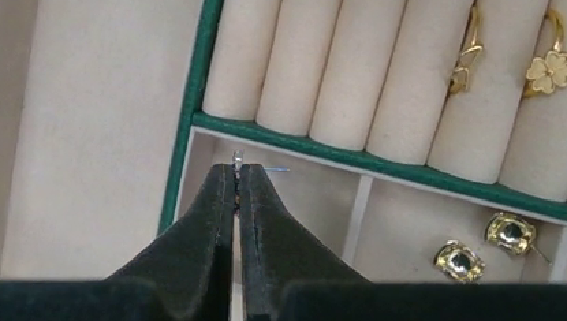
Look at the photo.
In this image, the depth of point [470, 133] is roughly 14.6 centimetres.
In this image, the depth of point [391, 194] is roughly 16.3 centimetres.
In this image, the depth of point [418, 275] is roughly 17.0 centimetres.
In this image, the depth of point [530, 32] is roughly 13.9 centimetres.
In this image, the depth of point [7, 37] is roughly 16.7 centimetres.
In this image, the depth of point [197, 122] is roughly 15.4 centimetres.
